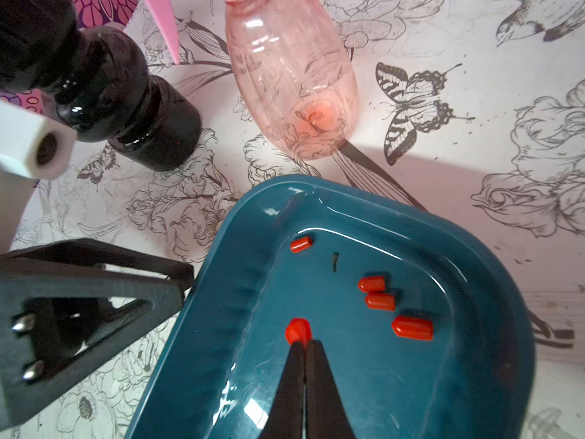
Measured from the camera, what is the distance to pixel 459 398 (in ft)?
0.432

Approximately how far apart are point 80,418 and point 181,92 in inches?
13.98

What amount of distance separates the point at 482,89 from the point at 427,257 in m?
0.131

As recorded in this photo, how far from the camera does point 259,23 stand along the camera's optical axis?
0.439 ft

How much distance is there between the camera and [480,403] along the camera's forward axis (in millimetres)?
114

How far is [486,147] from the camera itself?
169 millimetres

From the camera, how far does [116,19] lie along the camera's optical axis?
49.2 centimetres

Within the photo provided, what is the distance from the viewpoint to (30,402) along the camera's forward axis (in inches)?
4.51

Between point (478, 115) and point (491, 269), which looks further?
point (478, 115)

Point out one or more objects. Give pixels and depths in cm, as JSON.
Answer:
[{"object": "screw protection sleeves", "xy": [376, 300], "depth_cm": 16.5}, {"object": "spray bottle", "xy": [291, 83], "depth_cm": 15.8}, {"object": "storage box", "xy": [397, 380], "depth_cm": 15.6}]

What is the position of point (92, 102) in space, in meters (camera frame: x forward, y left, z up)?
(0.214, 0.166, 0.091)

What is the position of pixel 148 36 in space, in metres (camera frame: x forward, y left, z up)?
(0.404, 0.229, 0.275)

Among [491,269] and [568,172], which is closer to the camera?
[491,269]

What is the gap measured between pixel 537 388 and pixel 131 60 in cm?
36.8

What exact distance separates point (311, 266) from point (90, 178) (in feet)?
1.181

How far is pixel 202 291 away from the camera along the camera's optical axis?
0.537 ft

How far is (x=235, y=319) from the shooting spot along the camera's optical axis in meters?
0.198

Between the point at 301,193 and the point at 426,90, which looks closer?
the point at 301,193
